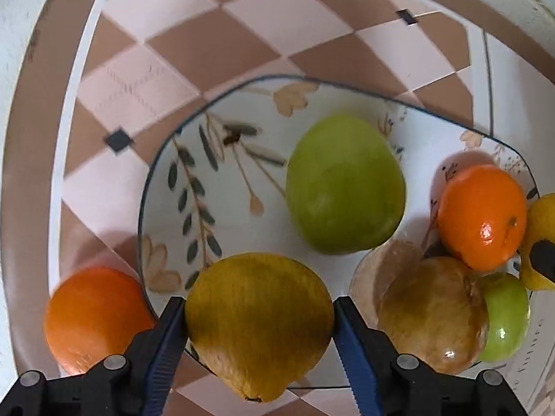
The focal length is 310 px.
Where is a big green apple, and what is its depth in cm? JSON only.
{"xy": [343, 197], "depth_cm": 10.9}
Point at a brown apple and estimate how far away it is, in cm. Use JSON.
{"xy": [430, 315], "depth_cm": 11.8}
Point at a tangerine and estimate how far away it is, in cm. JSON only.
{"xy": [483, 216], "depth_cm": 12.5}
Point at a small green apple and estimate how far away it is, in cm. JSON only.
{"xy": [505, 315], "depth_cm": 13.0}
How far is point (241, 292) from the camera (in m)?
0.096
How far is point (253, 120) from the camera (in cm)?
14.0
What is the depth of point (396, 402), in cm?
6.3
